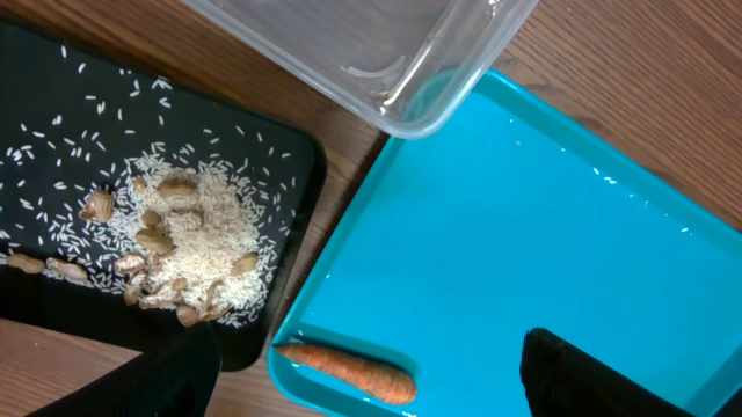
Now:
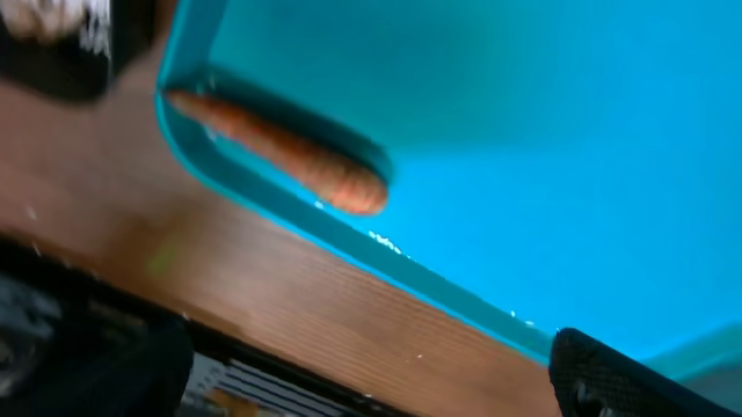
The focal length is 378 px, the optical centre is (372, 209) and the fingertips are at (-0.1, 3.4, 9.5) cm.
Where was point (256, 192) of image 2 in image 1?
[330, 402]
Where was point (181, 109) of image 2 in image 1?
[288, 358]
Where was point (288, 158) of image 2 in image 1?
[355, 377]
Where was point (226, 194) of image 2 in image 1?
[311, 407]
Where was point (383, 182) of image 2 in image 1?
[411, 378]
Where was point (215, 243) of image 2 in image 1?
out of view
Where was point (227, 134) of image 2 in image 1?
[315, 367]
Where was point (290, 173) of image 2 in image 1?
[356, 385]
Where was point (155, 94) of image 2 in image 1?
[268, 351]
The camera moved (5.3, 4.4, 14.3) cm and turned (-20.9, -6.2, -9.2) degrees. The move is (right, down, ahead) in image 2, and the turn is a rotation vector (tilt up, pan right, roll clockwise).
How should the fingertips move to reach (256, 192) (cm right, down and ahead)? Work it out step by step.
Match in image 1: (330, 402)
Lens distortion: small
Without the rotation = (330, 402) rotated by (20.9, 6.2, 9.2) degrees = (357, 244)
Parallax in x = 357 - 256 = 101 px
Pixels from centre = 357 - 372 = -15 px
Depth = (focal length · move right - pixels from centre · move ahead) / parallax = (378 · 5.3 - (-15) · 14.3) / 101 = (2003.4 - (-214.5)) / 101 = 2217.9 / 101 = 22.0 cm
Right of the camera = (x - centre x) · depth / focal length = (256 - 372) · 22.0 / 378 = -6.8 cm
Down from the camera = (y - centre y) · depth / focal length = (192 - 209) · 22.0 / 378 = -1.0 cm
From the fingertips = (right, down, depth) - fingertips = (-6.8, -1.0, 22.0) - (-0.1, 3.4, 9.5) = (-6.7, -4.4, 12.5) cm
Is that point where the fingertips would close? no
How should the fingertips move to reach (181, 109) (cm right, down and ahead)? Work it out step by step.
Match in image 1: (288, 358)
Lens distortion: small
Without the rotation = (288, 358) rotated by (20.9, 6.2, 9.2) degrees = (324, 201)
Parallax in x = 324 - 181 = 143 px
Pixels from centre = 324 - 372 = -48 px
Depth = (focal length · move right - pixels from centre · move ahead) / parallax = (378 · 5.3 - (-48) · 14.3) / 143 = (2003.4 - (-686.4)) / 143 = 2689.8 / 143 = 18.8 cm
Right of the camera = (x - centre x) · depth / focal length = (181 - 372) · 18.8 / 378 = -9.5 cm
Down from the camera = (y - centre y) · depth / focal length = (109 - 209) · 18.8 / 378 = -5.0 cm
From the fingertips = (right, down, depth) - fingertips = (-9.5, -5.0, 18.8) - (-0.1, 3.4, 9.5) = (-9.4, -8.4, 9.3) cm
Is that point where the fingertips would close? no
